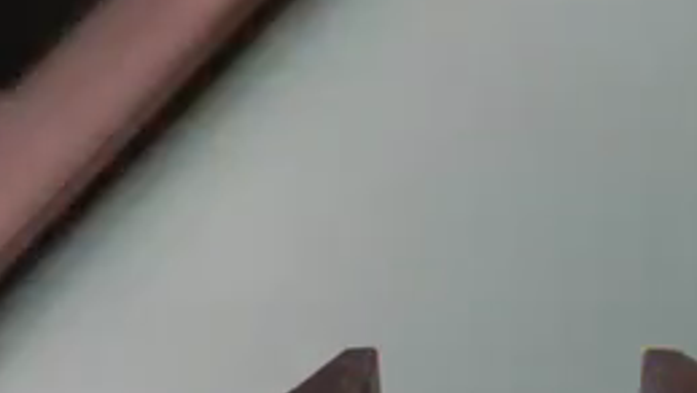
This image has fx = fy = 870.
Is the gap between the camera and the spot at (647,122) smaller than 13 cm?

No.

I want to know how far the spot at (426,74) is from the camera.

Around 30.2 cm.

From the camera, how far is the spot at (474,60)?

Around 29.2 cm.

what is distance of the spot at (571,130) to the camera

Around 25.3 cm.

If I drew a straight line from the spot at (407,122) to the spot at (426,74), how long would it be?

Around 2.1 cm.

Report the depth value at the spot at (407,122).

Around 29.2 cm.

